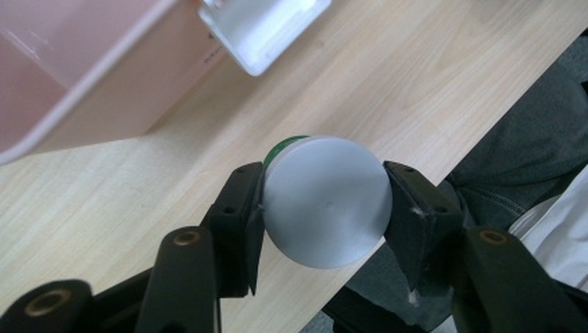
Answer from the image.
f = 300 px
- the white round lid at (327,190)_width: 4 centimeters
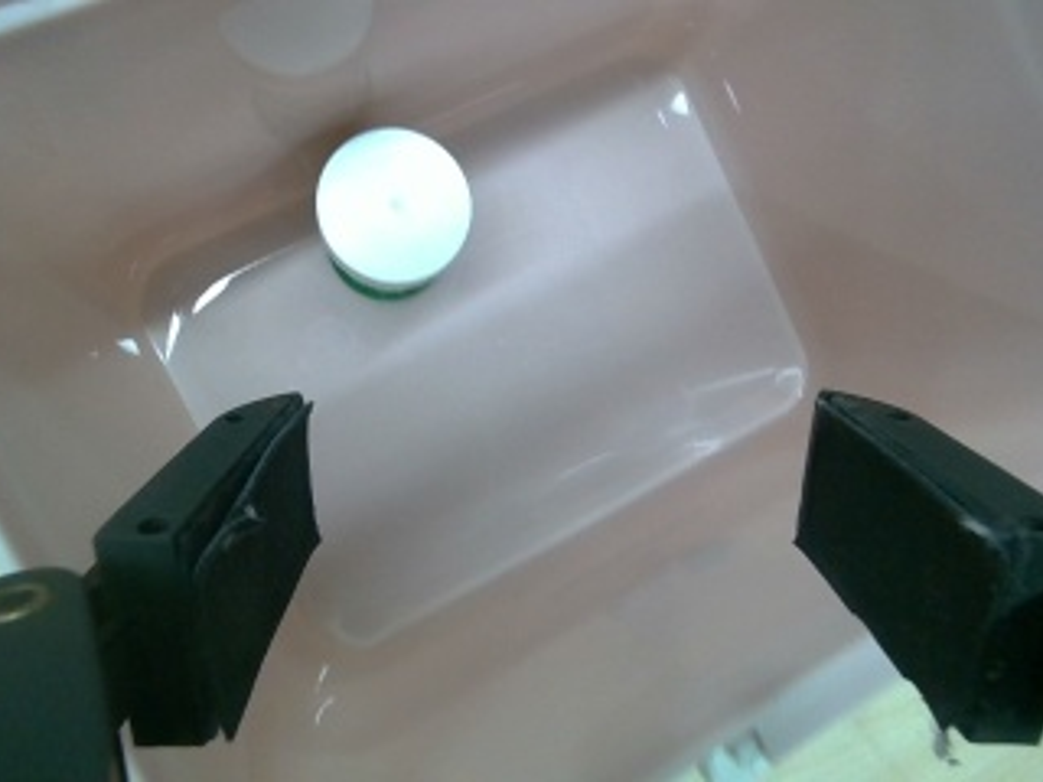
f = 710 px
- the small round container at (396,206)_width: 4 centimeters
